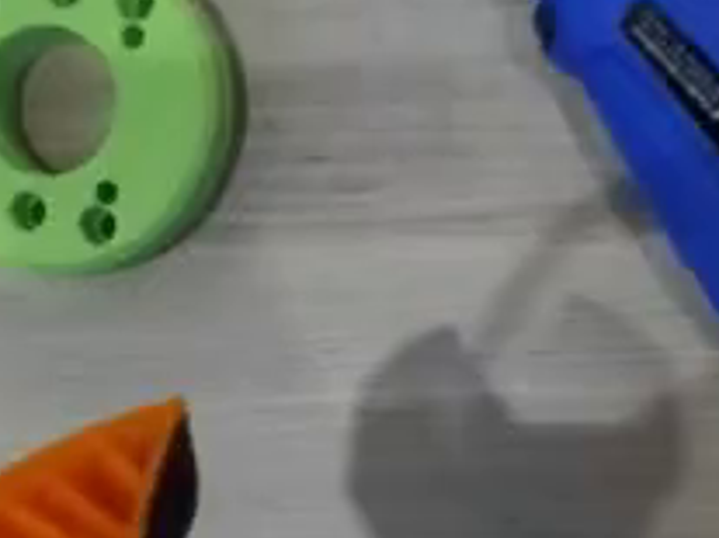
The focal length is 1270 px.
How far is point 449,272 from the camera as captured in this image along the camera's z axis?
0.336m

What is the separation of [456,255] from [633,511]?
0.270 ft

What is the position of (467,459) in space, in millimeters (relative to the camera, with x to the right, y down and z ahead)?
(29, 51, 335)

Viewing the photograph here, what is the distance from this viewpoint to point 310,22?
0.346 m

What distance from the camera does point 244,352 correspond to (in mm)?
349

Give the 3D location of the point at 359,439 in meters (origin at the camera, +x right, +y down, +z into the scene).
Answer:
(0.000, 0.046, 0.341)

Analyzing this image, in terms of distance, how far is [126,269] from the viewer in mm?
356

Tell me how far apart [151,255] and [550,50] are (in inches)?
4.92

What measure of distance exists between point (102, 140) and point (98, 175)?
0.90 inches

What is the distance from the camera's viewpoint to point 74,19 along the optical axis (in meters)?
0.337

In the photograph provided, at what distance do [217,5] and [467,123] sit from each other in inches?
2.94

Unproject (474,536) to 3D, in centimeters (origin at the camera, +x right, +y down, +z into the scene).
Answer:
(3.1, 7.2, 33.4)

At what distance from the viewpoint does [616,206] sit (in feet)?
1.073

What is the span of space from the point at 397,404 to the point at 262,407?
37 millimetres

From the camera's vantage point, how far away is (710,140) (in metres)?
0.274

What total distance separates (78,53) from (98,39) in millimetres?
23

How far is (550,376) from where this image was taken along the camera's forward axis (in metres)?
0.330

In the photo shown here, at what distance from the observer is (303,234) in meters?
0.345
